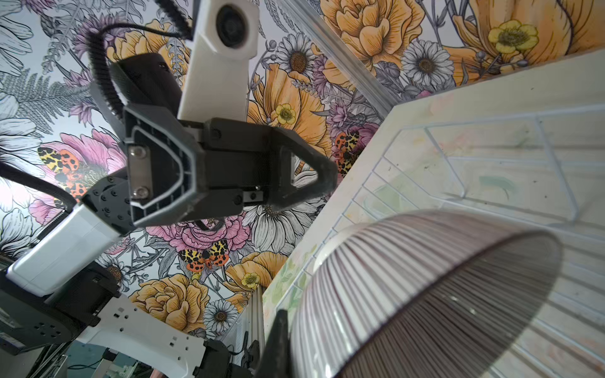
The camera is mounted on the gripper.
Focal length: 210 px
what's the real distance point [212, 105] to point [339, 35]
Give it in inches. 23.7 inches
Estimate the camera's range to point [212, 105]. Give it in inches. 6.3 inches
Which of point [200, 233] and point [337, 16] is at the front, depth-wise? Point [337, 16]
